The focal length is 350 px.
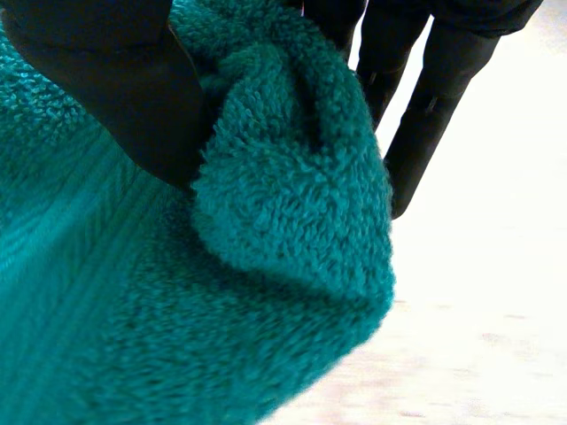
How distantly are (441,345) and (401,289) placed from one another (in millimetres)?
91

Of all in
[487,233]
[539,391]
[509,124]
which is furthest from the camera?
[509,124]

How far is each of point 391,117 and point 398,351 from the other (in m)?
0.46

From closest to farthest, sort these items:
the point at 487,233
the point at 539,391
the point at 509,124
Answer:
the point at 539,391 → the point at 487,233 → the point at 509,124

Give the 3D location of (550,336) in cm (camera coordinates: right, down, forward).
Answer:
(38.4, 18.1, 49.2)

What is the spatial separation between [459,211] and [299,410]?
0.41 m

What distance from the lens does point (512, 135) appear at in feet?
2.27

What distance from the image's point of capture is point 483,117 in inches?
28.20

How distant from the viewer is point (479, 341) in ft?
1.60

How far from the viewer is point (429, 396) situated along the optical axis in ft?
1.49

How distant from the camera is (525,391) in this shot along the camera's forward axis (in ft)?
1.49

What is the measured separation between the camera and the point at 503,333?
1.619ft

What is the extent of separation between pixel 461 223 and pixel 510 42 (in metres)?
0.57

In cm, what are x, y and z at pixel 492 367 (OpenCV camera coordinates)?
(28.8, 21.5, 47.1)

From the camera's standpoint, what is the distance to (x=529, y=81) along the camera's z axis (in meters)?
0.77

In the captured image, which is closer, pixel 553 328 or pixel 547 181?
pixel 553 328

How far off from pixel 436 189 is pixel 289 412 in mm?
438

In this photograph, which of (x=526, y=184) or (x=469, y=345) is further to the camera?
(x=526, y=184)

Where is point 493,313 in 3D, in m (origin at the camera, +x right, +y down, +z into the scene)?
(0.314, 0.153, 0.509)

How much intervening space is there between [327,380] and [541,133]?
64.1 cm

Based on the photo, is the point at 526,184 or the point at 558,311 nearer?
the point at 558,311

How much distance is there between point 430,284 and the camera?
1.741 ft

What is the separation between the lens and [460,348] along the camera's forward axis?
484 mm
